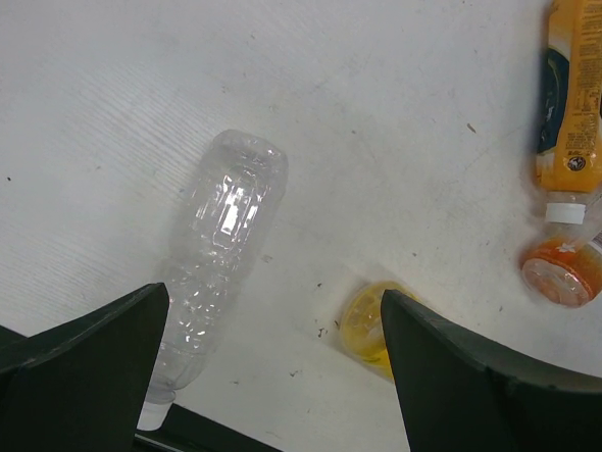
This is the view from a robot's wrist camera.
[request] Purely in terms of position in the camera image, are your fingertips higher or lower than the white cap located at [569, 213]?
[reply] Lower
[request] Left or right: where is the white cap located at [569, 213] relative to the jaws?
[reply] Right
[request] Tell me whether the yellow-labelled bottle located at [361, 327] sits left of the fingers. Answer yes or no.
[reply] No
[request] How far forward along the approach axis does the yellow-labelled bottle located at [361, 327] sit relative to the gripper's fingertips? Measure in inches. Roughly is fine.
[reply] About 3 inches
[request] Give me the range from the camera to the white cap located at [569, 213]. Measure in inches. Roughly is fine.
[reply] About 14 inches
